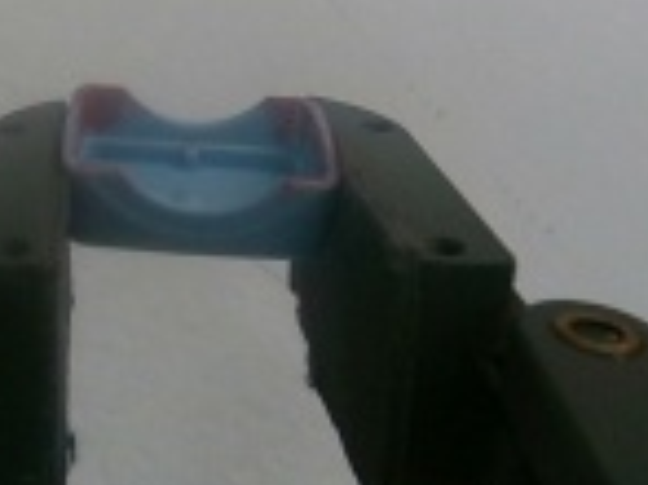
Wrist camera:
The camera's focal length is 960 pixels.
Could you tell me how far apart the point at x=363, y=28 and the point at x=46, y=77 really are? Round it.
3 inches

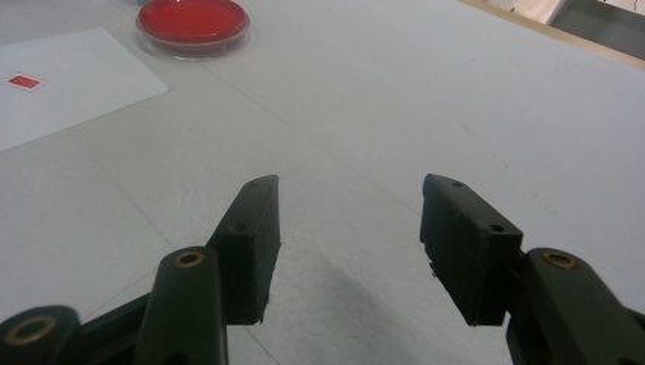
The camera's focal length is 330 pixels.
Could you tell me how far apart the point at x=207, y=231 and the point at x=419, y=23 really are? Round it.
11 inches

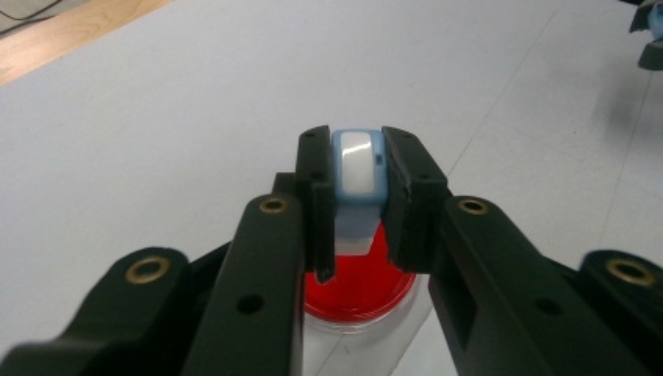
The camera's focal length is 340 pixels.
Could you tell me how far apart the point at x=609, y=268 and the point at x=36, y=337 really are? Round it.
9 inches

